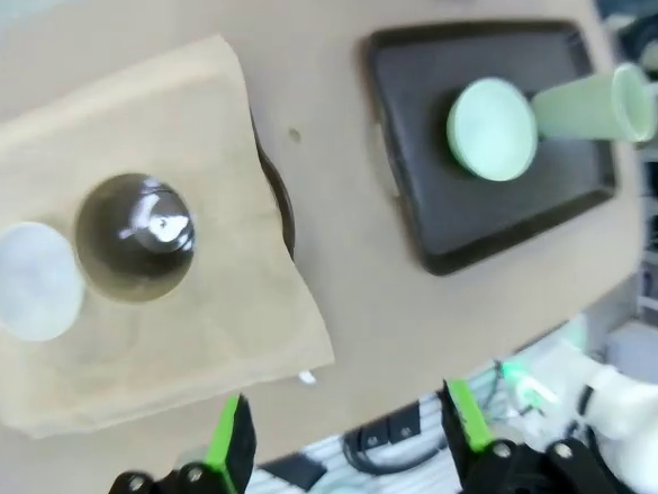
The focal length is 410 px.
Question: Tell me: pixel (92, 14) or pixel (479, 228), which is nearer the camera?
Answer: Pixel (92, 14)

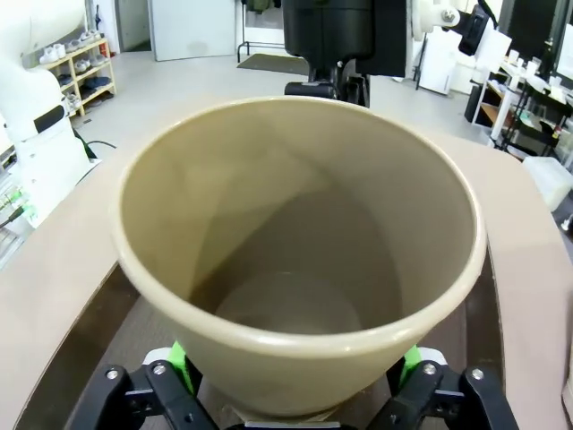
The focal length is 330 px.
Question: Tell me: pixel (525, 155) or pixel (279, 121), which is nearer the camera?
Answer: Pixel (279, 121)

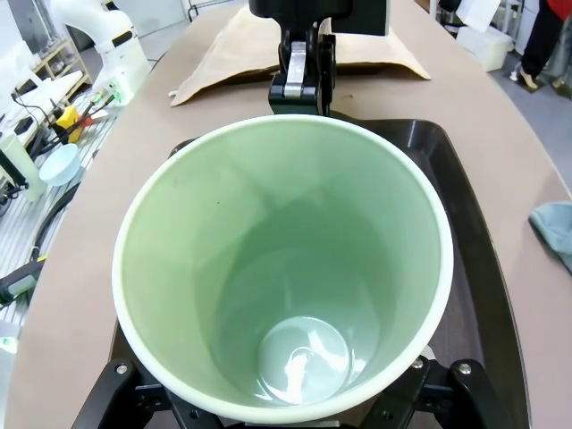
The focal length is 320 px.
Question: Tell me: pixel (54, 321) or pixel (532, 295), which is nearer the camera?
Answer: Pixel (532, 295)

